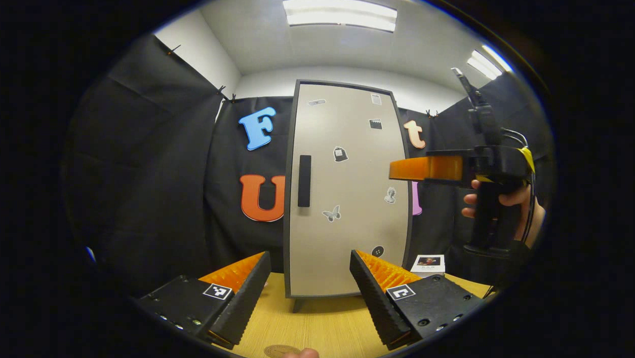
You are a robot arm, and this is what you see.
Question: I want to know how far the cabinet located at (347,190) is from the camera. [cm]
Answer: It's 43.1 centimeters away.

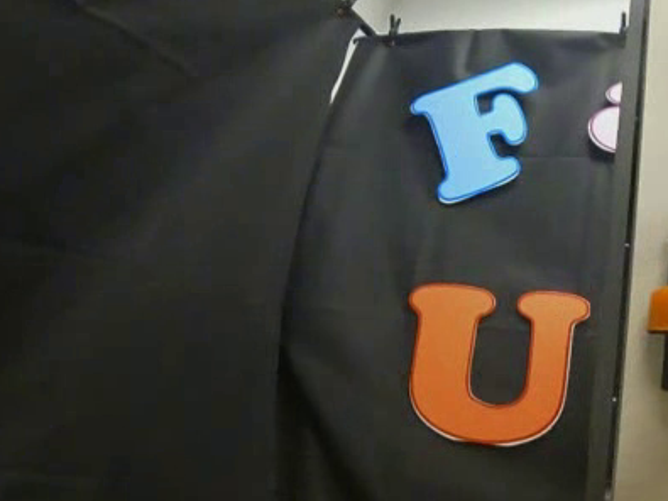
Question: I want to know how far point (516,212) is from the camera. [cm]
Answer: It's 93.7 centimeters away.

